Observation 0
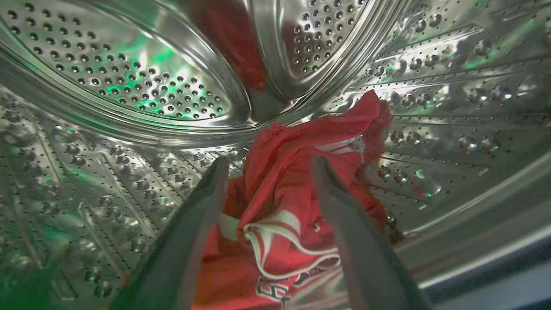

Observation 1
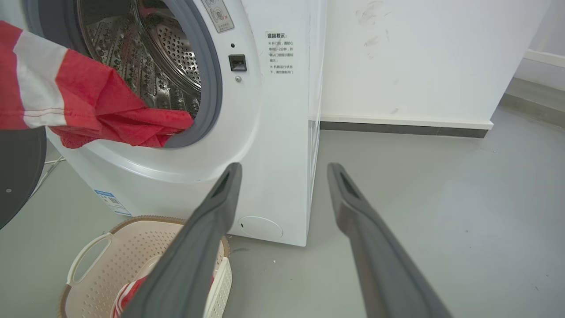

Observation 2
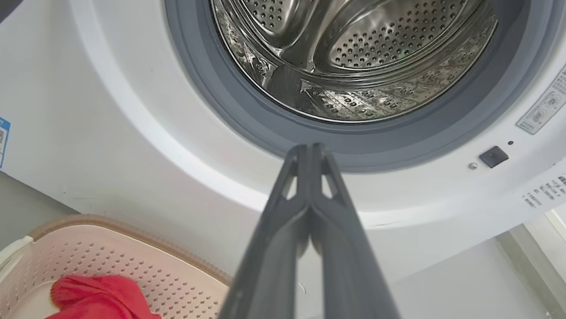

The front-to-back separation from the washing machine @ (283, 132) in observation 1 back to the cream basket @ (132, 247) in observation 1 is twenty centimetres.
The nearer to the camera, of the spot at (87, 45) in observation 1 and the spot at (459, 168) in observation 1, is the spot at (87, 45) in observation 1.
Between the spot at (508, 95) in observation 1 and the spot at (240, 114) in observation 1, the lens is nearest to the spot at (240, 114) in observation 1.
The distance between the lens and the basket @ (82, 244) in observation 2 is forty-four centimetres.
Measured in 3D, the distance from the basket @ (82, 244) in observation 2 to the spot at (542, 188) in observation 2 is fifty-three centimetres.
